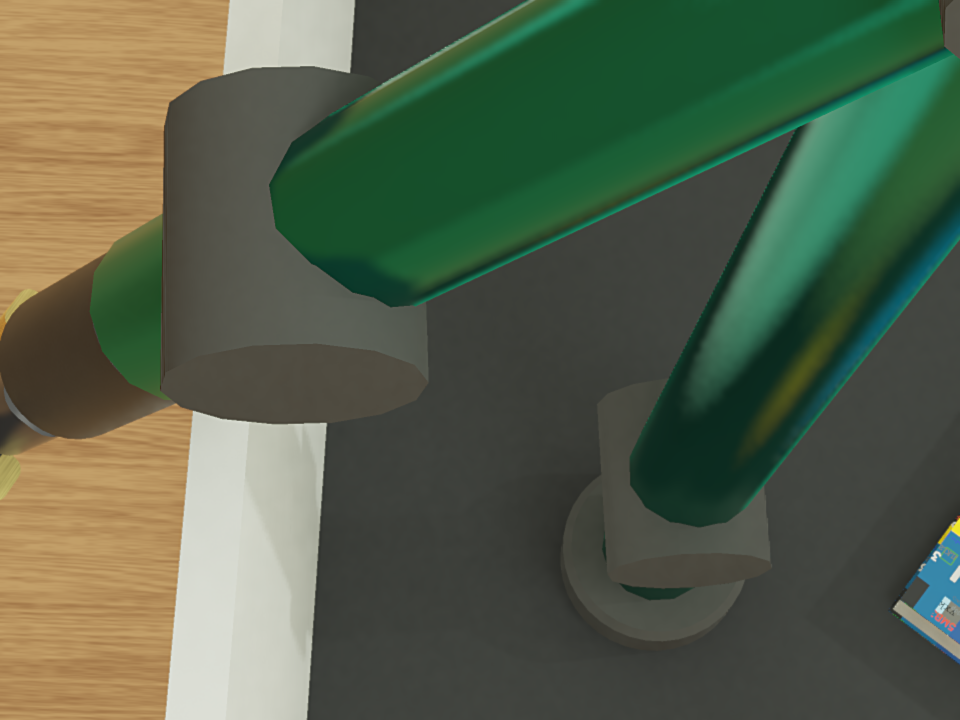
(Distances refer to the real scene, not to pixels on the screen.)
Euclidean distance point (x=41, y=564) to point (x=281, y=47): 116 centimetres.
distance between point (x=226, y=662) and point (x=276, y=575): 14 centimetres.
more distant: point (x=565, y=536) or point (x=226, y=662): Point (x=565, y=536).
point (x=153, y=174) camera range: 193 centimetres.
nearer item, point (x=281, y=47) vs point (x=41, y=564): Point (x=281, y=47).
point (x=276, y=575) distance from viewpoint: 80 centimetres.
point (x=153, y=174)–point (x=565, y=536) distance: 106 centimetres.
